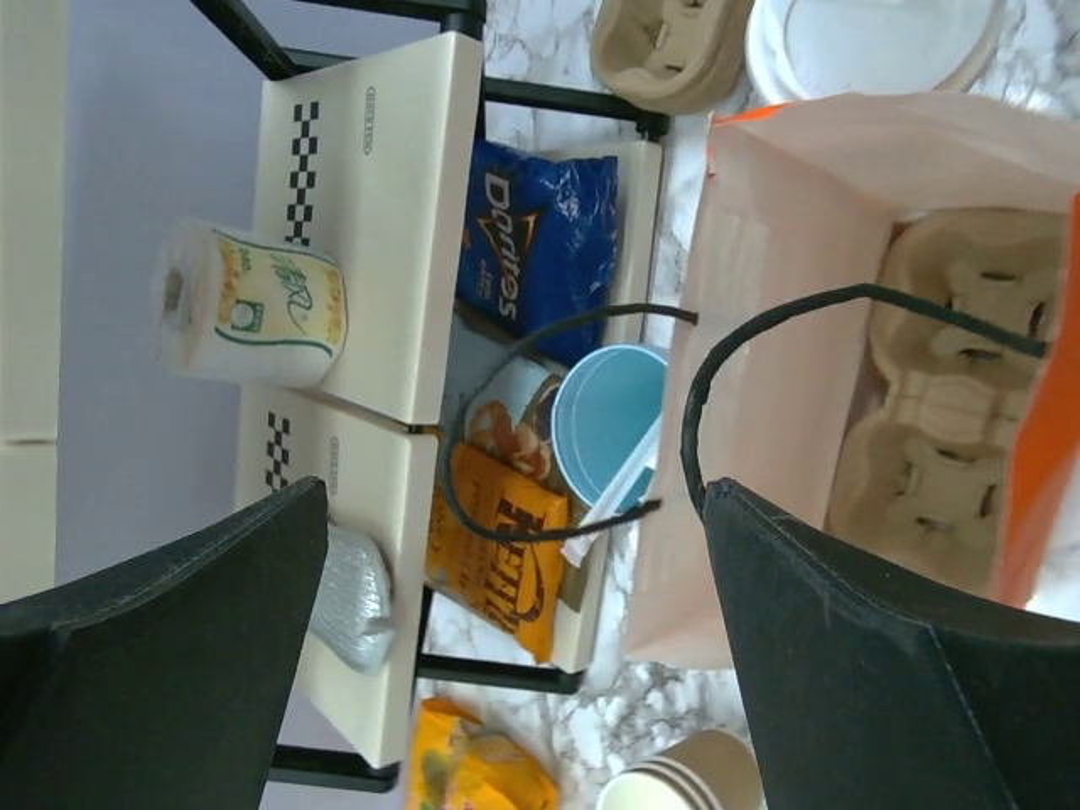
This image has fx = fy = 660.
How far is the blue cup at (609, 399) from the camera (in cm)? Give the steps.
Physical size ≈ 9.4 cm
Opposite edges: (560, 466), (647, 348)
Size in the image = √((647 - 560)² + (466 - 348)²) = 147 px
Depth = focal length · physical size / size in the image = 660 · 9.4 / 147 = 42.2 cm
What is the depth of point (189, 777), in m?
0.092
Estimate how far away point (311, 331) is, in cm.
44.0
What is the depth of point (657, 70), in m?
0.485
